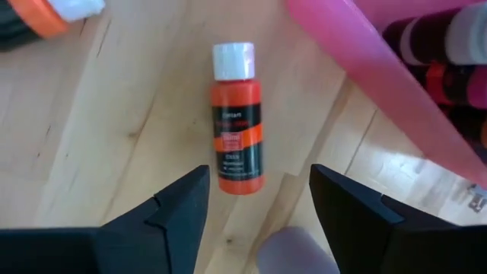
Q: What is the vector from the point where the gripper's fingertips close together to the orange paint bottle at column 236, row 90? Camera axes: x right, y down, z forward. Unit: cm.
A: -1.4, -4.6, 4.3
